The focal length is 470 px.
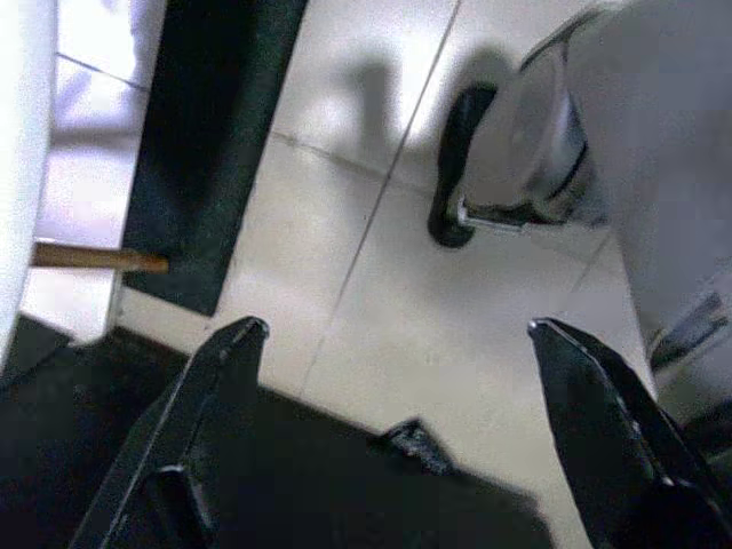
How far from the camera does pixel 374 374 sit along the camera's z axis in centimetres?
67.1

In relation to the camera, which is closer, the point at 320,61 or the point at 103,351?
the point at 320,61

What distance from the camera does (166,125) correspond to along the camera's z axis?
55.3 cm

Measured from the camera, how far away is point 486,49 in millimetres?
520

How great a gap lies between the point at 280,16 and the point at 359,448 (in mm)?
579

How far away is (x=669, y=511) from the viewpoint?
2.61 inches

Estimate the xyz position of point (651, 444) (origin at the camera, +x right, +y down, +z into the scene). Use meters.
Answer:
(0.042, 0.026, 0.069)

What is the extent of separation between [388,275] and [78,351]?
0.44 metres

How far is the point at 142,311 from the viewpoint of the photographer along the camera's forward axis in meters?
0.66

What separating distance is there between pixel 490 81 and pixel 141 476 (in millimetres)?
560

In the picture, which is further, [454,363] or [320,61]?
[454,363]

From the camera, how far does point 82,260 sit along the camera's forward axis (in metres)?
0.48

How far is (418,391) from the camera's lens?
677 mm

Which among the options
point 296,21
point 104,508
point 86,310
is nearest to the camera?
point 104,508

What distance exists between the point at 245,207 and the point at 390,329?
254 mm

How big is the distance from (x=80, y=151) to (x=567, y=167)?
56.9 centimetres

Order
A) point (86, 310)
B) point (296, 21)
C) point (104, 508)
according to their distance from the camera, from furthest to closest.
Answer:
point (86, 310)
point (296, 21)
point (104, 508)

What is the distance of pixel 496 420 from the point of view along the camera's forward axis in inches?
27.16

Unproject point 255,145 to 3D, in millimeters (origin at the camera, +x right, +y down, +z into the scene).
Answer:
(-139, -155, 565)

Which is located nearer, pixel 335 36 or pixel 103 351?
pixel 335 36

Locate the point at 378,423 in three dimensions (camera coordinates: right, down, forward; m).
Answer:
(0.012, 0.224, 0.694)

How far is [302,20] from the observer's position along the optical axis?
517 millimetres

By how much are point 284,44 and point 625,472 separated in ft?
1.82
